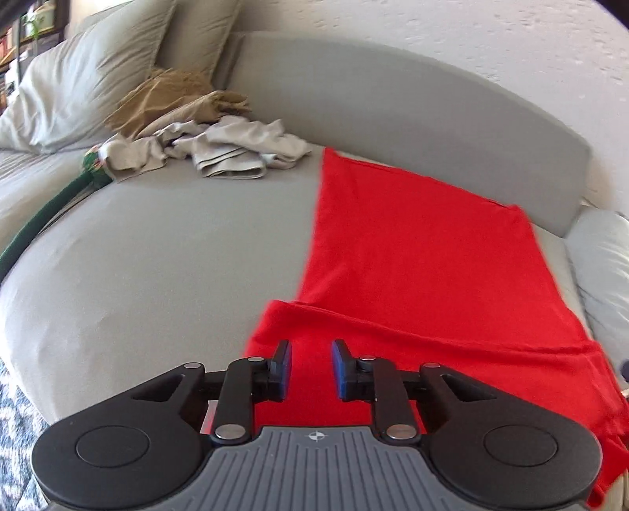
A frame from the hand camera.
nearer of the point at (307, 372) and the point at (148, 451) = the point at (148, 451)
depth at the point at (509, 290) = 12.3 inches
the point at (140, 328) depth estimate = 7.3 inches
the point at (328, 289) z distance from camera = 9.8 inches
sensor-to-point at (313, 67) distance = 20.2 inches
